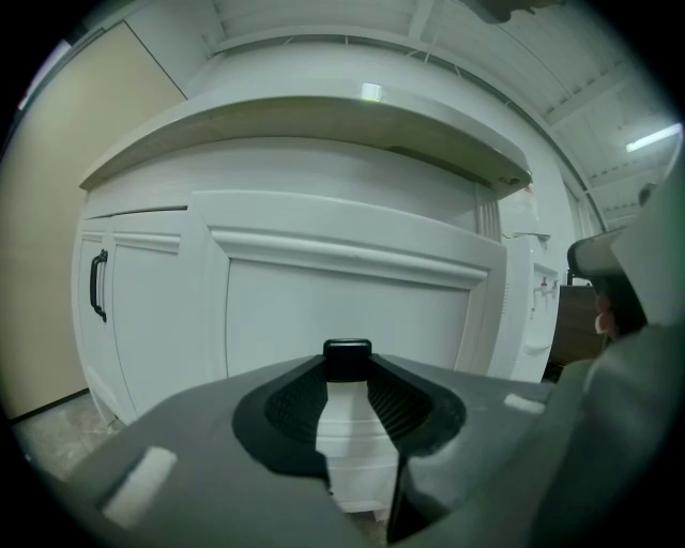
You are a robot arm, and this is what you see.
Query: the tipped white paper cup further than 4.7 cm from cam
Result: Not in the image.
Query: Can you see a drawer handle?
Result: Yes.
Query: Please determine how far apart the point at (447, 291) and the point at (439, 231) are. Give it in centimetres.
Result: 5.4 cm.
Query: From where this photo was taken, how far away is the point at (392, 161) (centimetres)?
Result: 15.4 cm.
